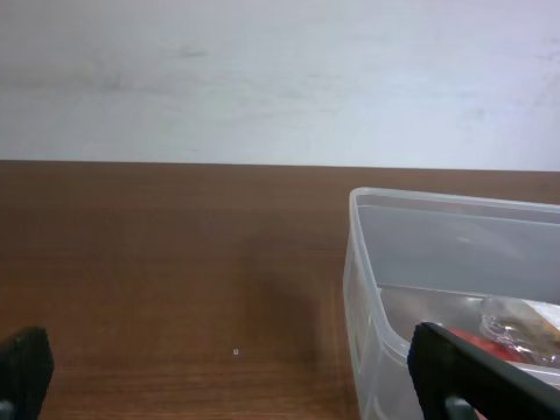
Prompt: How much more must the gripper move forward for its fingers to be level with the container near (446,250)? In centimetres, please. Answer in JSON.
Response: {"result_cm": 22}

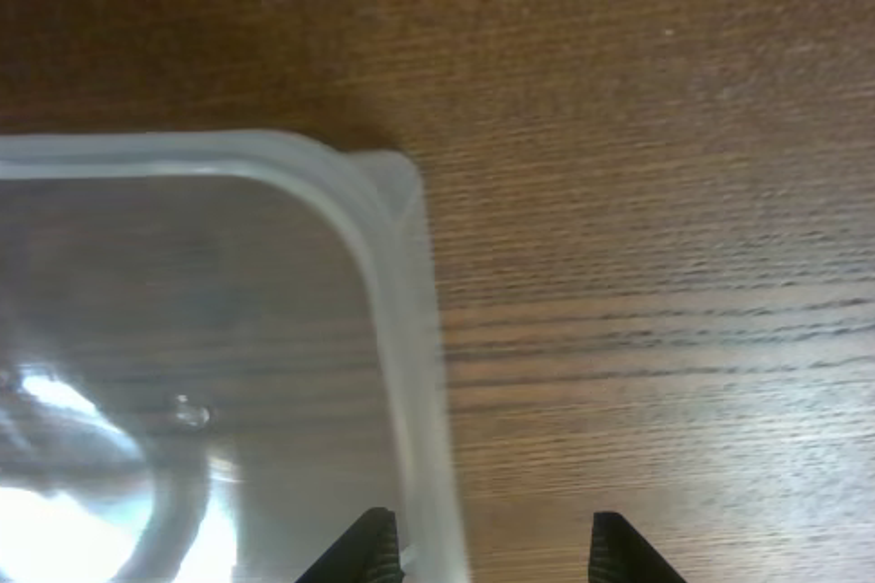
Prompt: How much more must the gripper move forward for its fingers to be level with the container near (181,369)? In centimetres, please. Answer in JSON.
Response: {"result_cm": 10}

